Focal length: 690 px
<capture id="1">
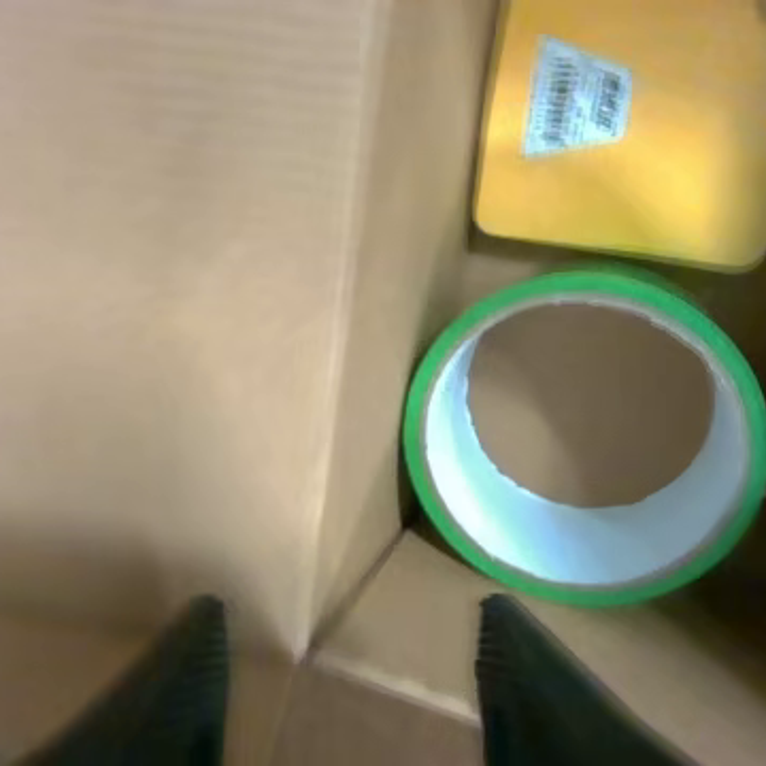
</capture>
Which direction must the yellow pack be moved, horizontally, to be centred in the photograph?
left
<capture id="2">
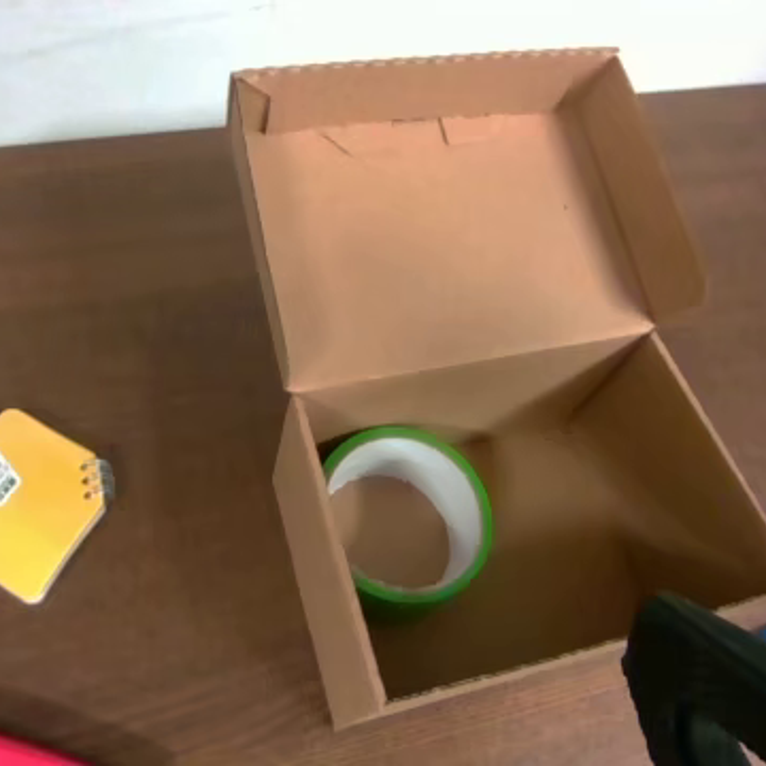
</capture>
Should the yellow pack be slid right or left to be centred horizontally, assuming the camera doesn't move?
right
